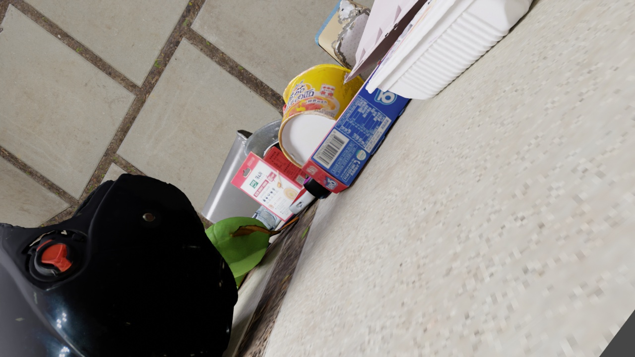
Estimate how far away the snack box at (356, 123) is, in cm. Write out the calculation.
Opposite edges: (388, 91), (320, 184)
True size ≈ 13.8 cm
Size in the image = sqrt((388 - 320)^2 + (184 - 91)^2) = 115 px
Focal length ≈ 460 px
Depth = focal length * true size / size in the image = 460 * 13.8 / 115 = 55.2 cm
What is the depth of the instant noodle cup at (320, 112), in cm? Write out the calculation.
Opposite edges: (347, 69), (284, 155)
True size ≈ 15.8 cm
Size in the image = sqrt((347 - 284)^2 + (155 - 69)^2) = 107 px
Depth = focal length * true size / size in the image = 460 * 15.8 / 107 = 67.9 cm
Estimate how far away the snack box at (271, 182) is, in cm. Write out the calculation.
Opposite edges: (235, 174), (293, 213)
True size ≈ 12.5 cm
Size in the image = sqrt((293 - 235)^2 + (213 - 174)^2) = 70 px
Depth = focal length * true size / size in the image = 460 * 12.5 / 70 = 82.1 cm
